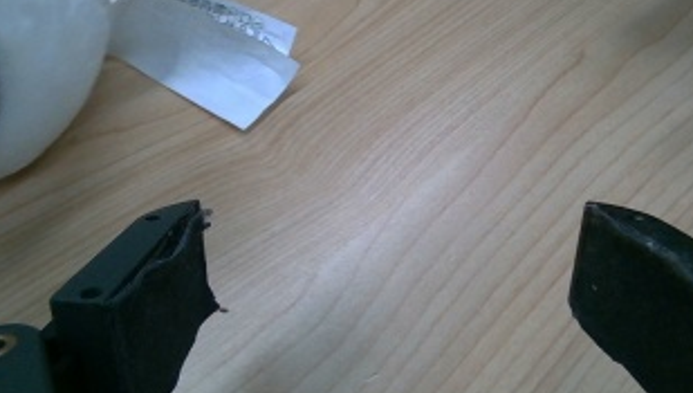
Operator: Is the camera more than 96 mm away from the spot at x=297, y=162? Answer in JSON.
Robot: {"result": true}
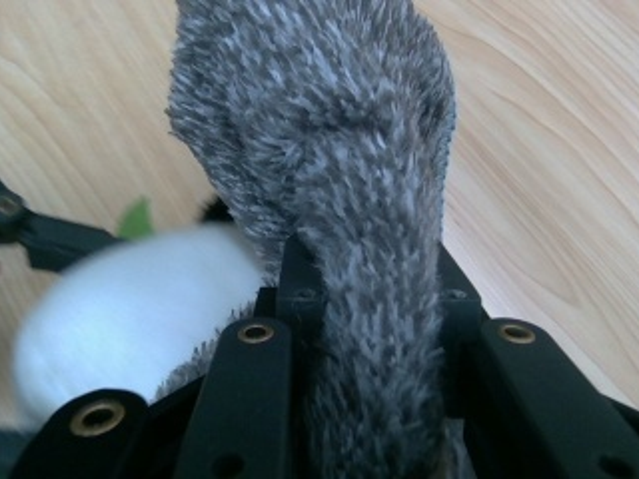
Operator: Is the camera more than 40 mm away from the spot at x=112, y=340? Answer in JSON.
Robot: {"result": true}
